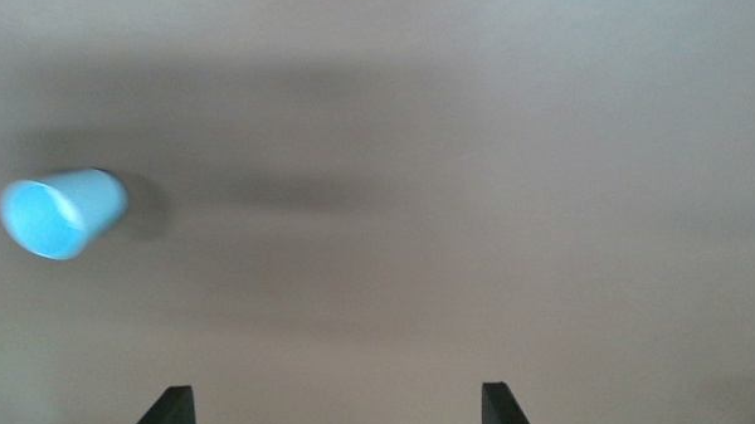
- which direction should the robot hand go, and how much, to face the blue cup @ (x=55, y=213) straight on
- left by 30.0 cm and up by 2.2 cm
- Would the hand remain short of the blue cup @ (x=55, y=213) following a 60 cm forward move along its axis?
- no
